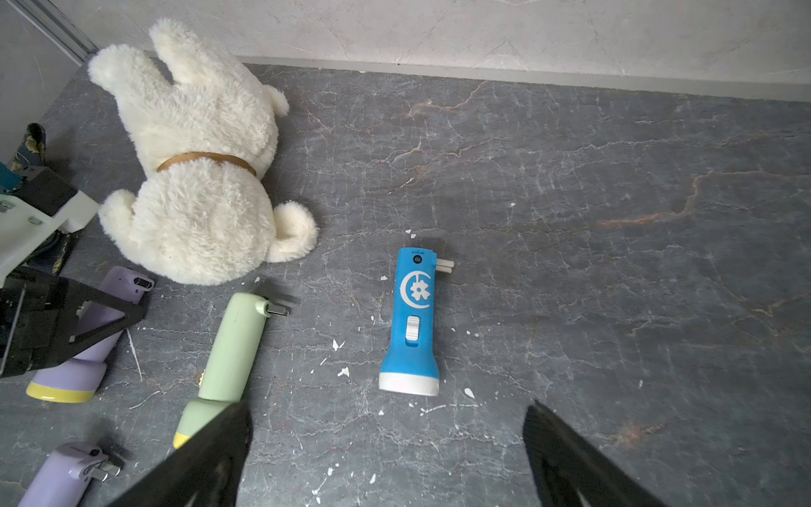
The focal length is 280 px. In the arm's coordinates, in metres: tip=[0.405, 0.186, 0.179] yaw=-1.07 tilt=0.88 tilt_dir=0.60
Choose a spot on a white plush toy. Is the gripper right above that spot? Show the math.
White plush toy: pixel (201, 226)
Going straight down, the gripper lands at: (415, 397)
Gap right in the image ≈ -0.167 m
Gap up in the image ≈ 0.119 m
Image right, in the arm's axes = (cos(yaw), sin(yaw)) = (cos(-1.07), sin(-1.07)) = (0.480, -0.877)
Image up, in the arm's axes = (-sin(yaw), cos(yaw)) = (0.877, 0.480)
Move = gap right × image right + gap up × image up = -0.167 × (0.480, -0.877) + 0.119 × (0.877, 0.480) = (0.024, 0.204) m
New position = tip + move = (0.405, 0.186) + (0.024, 0.204) = (0.429, 0.390) m
Length of the move = √(0.024² + 0.204²) = 0.205 m
Lined up (within 0.02 m)? 0.205 ≥ 0.02, so no
